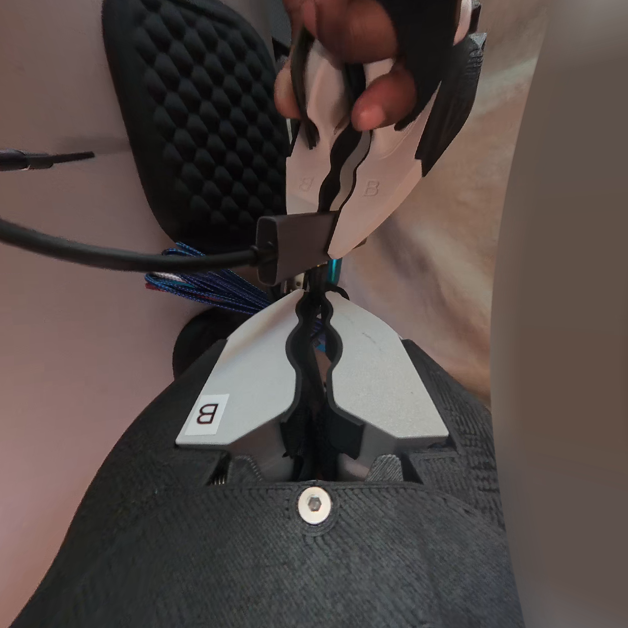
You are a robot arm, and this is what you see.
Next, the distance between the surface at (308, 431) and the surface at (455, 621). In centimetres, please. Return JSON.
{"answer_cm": 14.6}
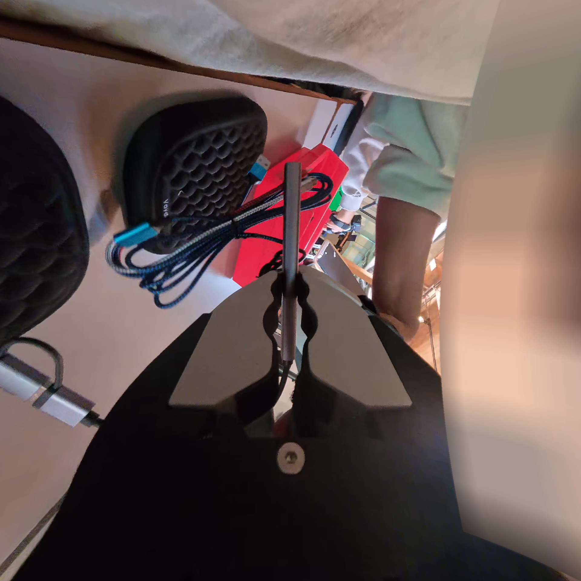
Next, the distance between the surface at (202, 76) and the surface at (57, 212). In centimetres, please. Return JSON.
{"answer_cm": 14.0}
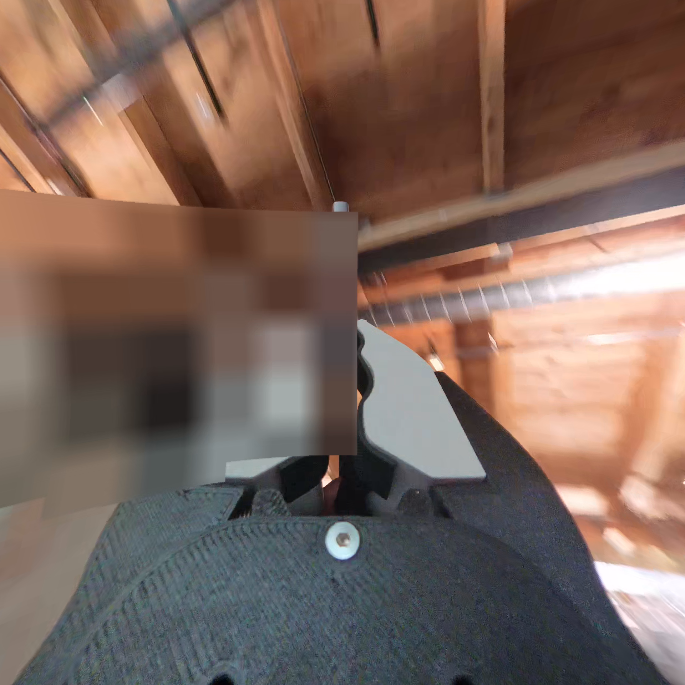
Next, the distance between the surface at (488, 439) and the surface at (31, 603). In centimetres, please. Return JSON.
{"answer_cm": 25.4}
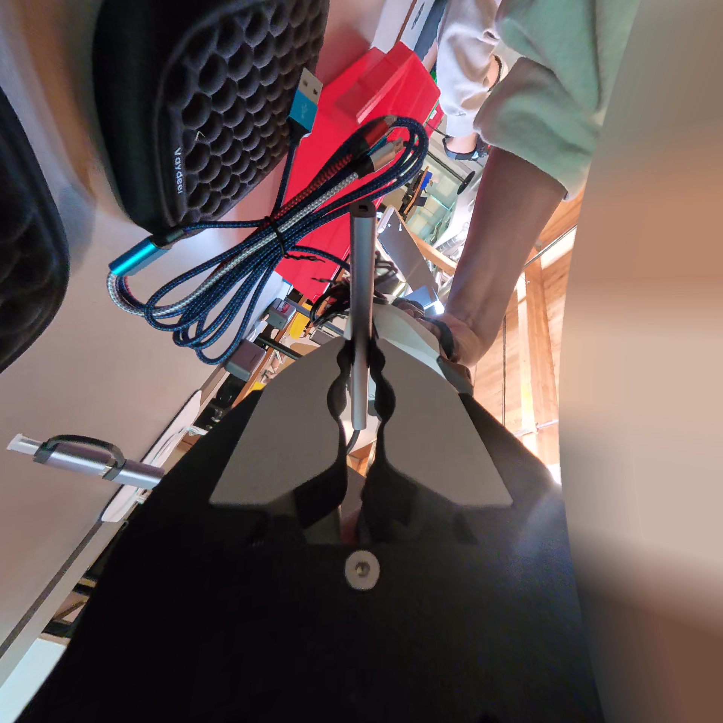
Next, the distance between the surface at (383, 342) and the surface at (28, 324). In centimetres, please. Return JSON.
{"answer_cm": 13.7}
